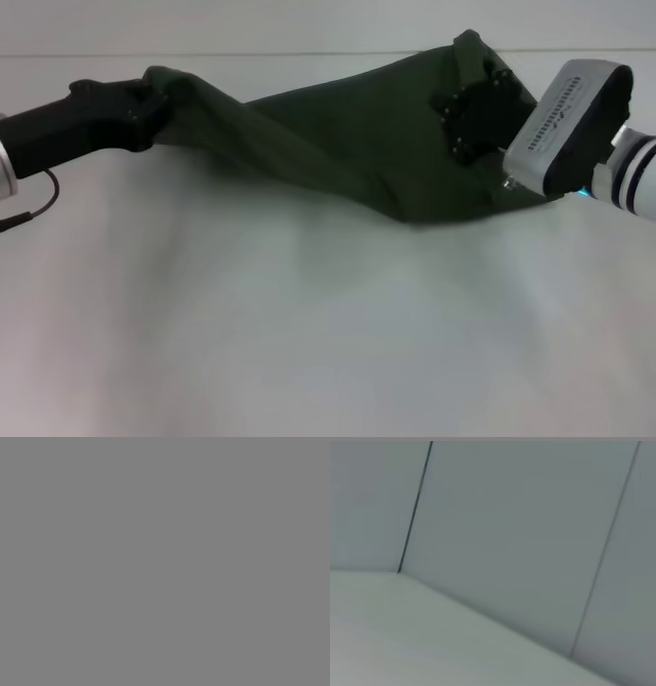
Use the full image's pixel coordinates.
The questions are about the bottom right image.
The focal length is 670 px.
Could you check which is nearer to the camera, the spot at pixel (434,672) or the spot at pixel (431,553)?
The spot at pixel (434,672)
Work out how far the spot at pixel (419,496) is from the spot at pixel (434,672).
49.3 centimetres
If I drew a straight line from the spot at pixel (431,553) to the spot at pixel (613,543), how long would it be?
36.4 centimetres
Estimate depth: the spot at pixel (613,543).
101.6 centimetres
